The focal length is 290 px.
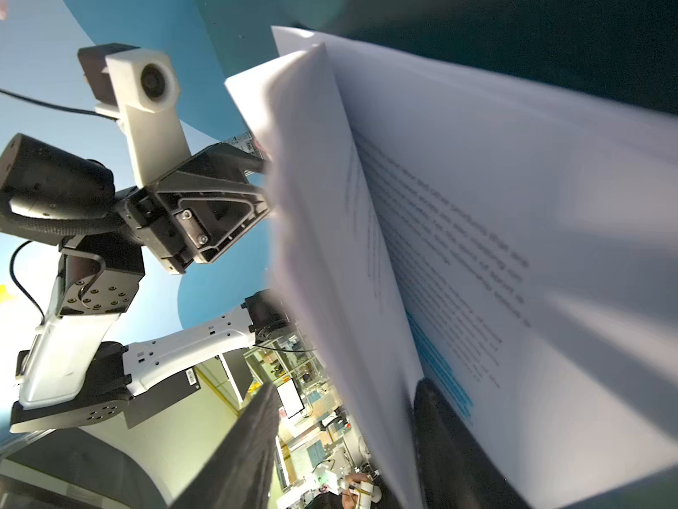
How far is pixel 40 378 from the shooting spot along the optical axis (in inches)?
14.48

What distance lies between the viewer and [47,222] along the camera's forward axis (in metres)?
0.224

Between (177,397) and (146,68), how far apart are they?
1174 millimetres

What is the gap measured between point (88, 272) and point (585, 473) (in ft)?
1.218

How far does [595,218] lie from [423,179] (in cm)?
5.4

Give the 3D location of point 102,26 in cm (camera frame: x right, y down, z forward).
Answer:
(-42.8, -38.3, 49.6)

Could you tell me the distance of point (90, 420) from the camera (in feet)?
1.441

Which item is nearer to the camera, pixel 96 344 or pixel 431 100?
pixel 431 100

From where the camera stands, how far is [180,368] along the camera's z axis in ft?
1.647

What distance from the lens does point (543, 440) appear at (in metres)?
0.106

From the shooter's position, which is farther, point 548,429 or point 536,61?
point 548,429

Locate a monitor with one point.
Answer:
(291, 398)

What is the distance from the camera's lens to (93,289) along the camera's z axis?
0.289 meters

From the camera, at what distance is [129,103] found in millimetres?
171

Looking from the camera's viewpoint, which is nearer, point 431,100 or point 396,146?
point 431,100

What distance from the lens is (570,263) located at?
6.6 centimetres

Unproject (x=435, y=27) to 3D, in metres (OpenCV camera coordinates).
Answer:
(0.025, -0.054, 0.070)
